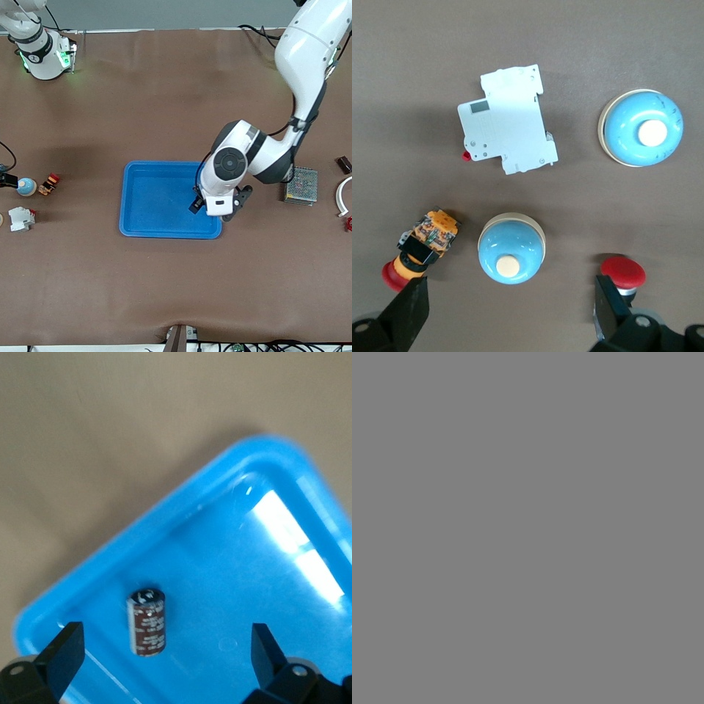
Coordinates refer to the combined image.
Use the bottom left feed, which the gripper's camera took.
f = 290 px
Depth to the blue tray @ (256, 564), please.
It's 22.1 cm away.

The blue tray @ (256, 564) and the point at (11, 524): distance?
Approximately 19.8 cm.

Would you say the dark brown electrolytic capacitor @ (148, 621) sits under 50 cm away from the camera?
Yes.

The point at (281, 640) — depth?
Somewhere near 23.9 cm.

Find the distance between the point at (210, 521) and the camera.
Looks like 21.5 cm.

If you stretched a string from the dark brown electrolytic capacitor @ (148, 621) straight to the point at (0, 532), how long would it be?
Somewhere around 14.0 cm.

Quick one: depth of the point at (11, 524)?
Somewhere near 23.2 cm.

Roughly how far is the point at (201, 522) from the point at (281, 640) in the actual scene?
The distance is about 12.6 cm.

